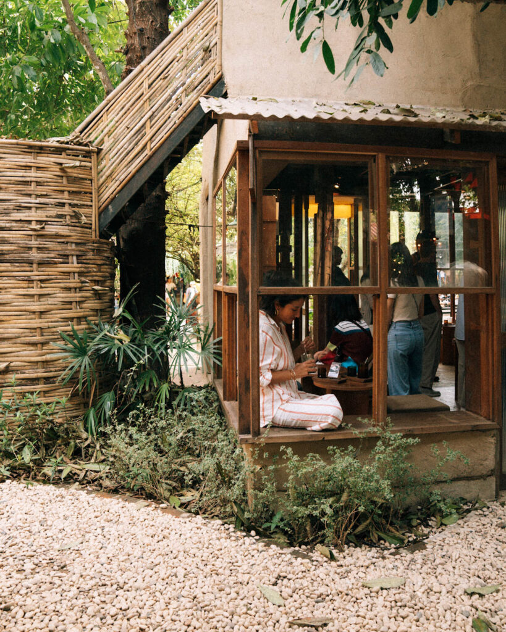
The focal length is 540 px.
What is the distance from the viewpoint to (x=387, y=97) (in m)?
4.68

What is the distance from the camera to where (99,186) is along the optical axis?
5.54 meters

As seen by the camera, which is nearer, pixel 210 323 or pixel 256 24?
pixel 256 24

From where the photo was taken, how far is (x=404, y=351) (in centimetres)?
603

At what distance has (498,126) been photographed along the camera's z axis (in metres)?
3.78

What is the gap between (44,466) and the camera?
498 cm

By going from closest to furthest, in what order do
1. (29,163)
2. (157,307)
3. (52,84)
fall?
(29,163) → (157,307) → (52,84)

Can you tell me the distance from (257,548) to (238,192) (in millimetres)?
2480

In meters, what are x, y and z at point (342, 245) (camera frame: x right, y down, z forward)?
(0.67, -0.53, 4.04)

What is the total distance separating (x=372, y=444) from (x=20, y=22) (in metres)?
8.15

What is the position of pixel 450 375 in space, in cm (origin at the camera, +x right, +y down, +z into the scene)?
(338, 102, 929)

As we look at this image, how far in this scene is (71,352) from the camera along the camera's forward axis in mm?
5250

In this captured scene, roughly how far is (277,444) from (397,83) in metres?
3.21

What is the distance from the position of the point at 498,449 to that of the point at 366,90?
3179mm

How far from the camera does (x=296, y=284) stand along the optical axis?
13.2ft

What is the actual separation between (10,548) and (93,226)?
3122 millimetres

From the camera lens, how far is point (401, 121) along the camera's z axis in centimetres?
368

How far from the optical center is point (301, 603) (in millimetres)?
2949

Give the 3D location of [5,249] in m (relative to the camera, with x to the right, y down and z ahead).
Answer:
(-2.32, -0.62, 5.09)

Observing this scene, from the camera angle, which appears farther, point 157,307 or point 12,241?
point 157,307

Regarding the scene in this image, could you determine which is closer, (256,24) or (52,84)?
(256,24)

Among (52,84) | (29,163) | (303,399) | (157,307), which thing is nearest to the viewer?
(303,399)

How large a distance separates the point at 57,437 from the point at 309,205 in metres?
3.28
